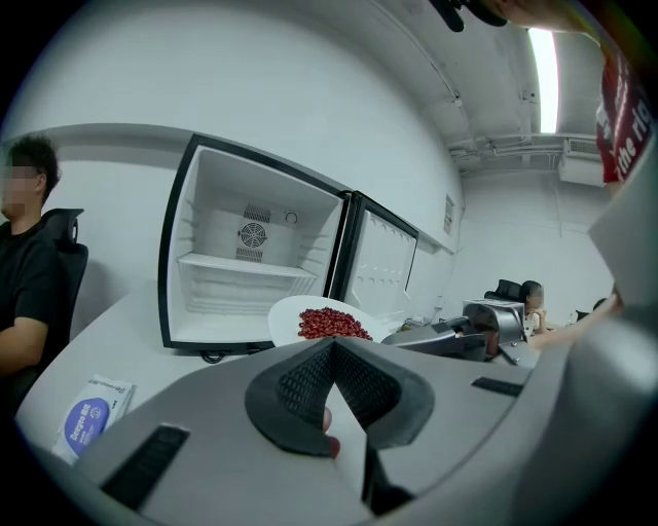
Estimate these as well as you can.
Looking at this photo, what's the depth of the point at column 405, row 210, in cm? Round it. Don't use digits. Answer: One hundred twenty-nine centimetres.
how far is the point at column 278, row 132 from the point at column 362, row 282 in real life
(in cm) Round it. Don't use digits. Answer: Eighty-three centimetres.
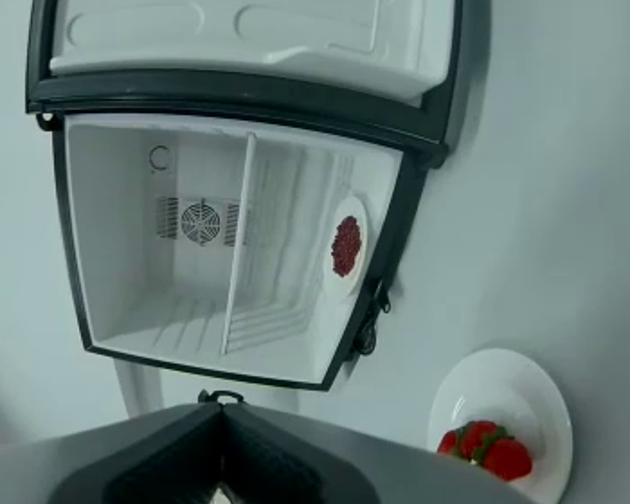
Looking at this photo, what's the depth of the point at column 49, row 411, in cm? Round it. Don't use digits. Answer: Ninety-seven centimetres.
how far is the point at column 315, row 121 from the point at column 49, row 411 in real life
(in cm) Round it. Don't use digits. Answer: Two hundred seven centimetres.
